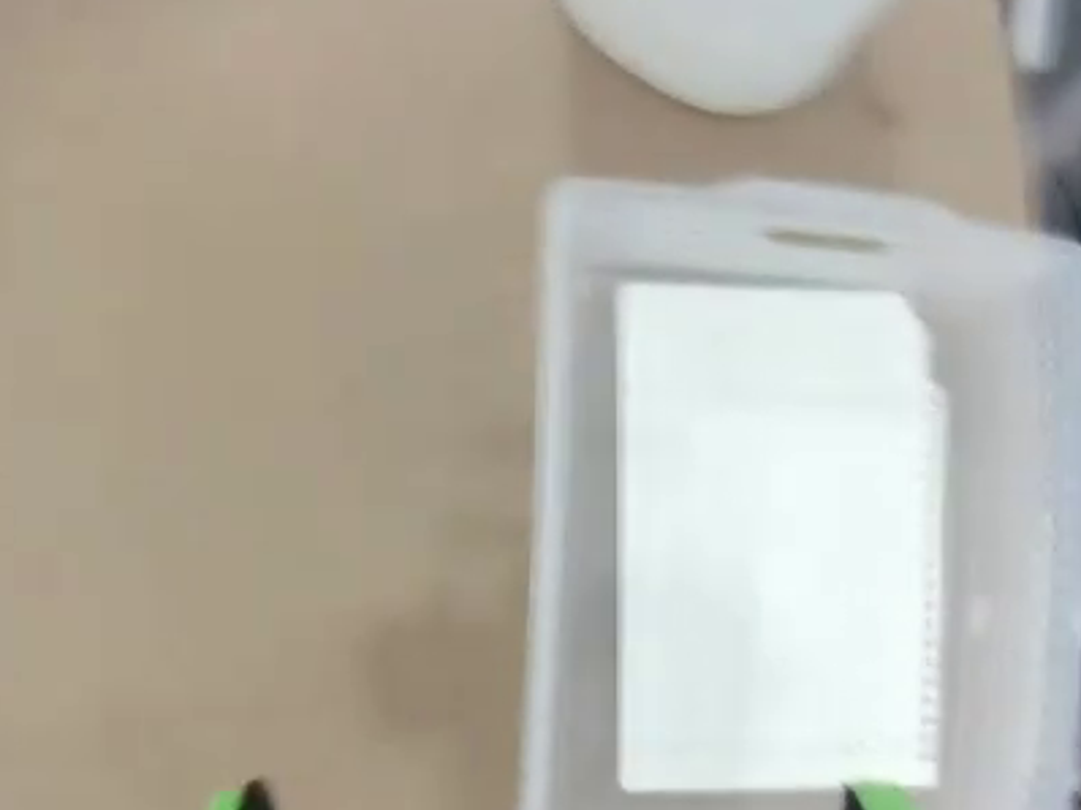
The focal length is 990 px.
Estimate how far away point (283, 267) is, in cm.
39.1
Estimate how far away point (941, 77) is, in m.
0.412
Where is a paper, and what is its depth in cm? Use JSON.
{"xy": [780, 411], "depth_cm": 40.4}
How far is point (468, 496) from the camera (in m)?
0.398
